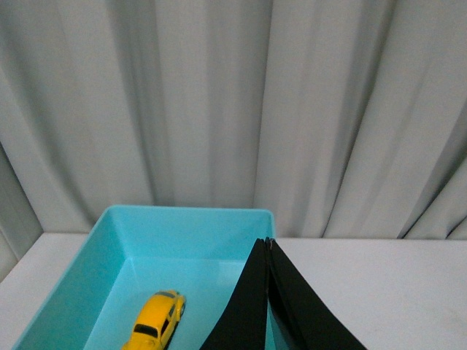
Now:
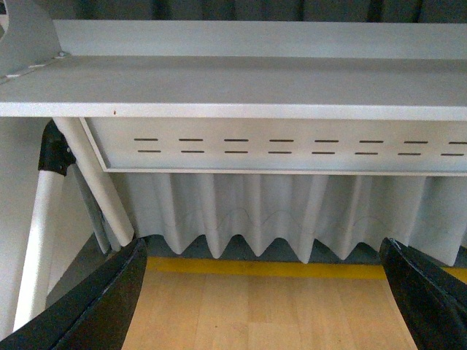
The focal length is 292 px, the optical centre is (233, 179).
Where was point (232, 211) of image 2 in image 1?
hidden
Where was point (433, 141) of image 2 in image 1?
out of view
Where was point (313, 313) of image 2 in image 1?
out of view
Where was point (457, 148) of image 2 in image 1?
out of view
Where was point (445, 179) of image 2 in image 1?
out of view
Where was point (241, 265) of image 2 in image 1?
hidden
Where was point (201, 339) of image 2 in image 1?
out of view
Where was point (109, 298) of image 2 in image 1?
on the gripper
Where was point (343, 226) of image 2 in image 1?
hidden
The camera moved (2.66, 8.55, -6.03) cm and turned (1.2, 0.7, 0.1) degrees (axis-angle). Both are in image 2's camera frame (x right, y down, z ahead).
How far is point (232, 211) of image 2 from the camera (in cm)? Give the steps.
In image 1: hidden, so can't triangulate
Depth by eye ≈ 78.2 cm
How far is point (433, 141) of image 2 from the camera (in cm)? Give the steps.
In image 1: out of view, so can't triangulate
Depth by eye ≈ 53.7 cm
